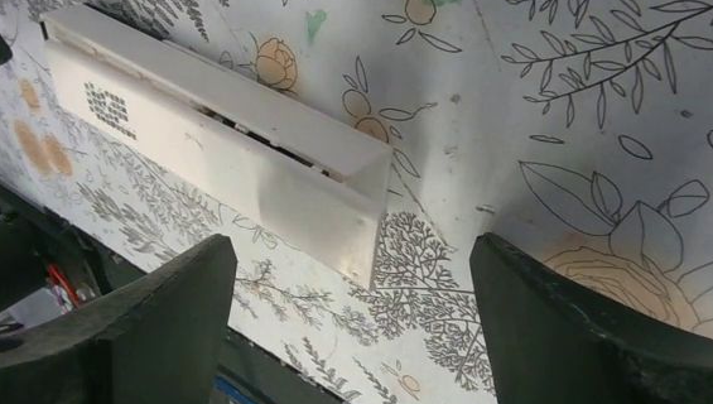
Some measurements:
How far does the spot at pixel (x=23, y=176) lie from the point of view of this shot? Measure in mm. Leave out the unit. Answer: 401
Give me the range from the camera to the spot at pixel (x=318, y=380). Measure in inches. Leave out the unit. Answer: 10.1
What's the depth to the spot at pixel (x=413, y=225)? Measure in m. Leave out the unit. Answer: 0.166
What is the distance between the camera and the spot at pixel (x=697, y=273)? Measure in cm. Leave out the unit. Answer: 11.8
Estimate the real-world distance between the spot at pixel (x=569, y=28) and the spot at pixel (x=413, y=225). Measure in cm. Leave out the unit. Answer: 7.5
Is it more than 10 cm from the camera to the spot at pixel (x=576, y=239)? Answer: yes
